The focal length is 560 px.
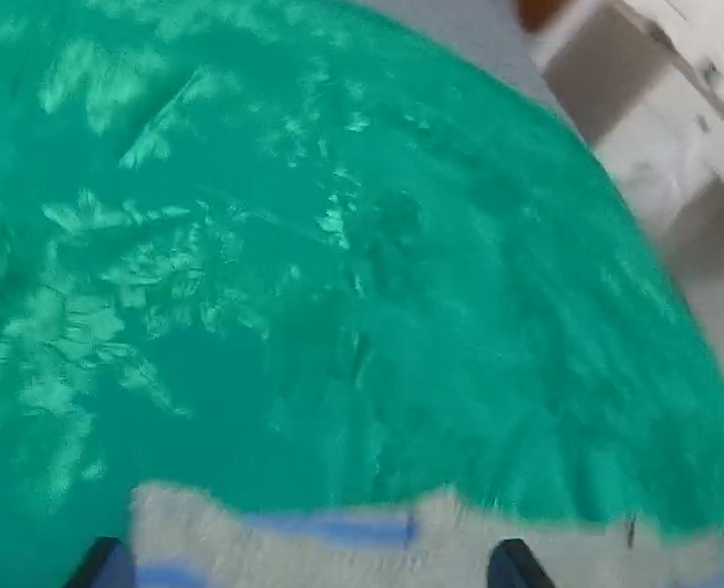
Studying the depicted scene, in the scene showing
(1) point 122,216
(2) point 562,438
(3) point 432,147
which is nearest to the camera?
(1) point 122,216

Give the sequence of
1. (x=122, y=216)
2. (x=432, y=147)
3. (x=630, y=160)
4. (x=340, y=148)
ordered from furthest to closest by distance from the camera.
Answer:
1. (x=630, y=160)
2. (x=432, y=147)
3. (x=340, y=148)
4. (x=122, y=216)

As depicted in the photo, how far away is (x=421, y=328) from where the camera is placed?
306 millimetres

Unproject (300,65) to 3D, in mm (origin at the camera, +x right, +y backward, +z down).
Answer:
(-50, -465, -205)

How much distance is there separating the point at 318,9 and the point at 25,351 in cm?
58.1

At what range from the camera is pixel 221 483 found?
18.8cm

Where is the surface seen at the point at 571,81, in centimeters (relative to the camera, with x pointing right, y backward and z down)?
(64.0, -154.0, -66.8)

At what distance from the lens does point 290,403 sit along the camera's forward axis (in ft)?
0.749

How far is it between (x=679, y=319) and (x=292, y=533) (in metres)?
0.531

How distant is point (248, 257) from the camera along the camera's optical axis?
27.2cm

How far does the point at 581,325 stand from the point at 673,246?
89.60 inches

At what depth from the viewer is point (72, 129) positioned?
0.884ft

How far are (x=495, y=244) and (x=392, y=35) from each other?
1.313ft

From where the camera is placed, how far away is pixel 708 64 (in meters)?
1.255

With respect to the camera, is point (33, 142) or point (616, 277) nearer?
point (33, 142)

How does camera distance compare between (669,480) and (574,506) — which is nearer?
(574,506)

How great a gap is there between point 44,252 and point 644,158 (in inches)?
59.60

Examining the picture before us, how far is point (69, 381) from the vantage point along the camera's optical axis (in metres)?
0.181

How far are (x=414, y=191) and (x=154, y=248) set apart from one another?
0.217 metres

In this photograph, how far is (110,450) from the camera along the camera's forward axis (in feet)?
0.571

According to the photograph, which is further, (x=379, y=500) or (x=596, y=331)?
(x=596, y=331)

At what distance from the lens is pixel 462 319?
13.08 inches

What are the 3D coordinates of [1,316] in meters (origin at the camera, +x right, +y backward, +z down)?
(-0.137, -0.181, 0.003)
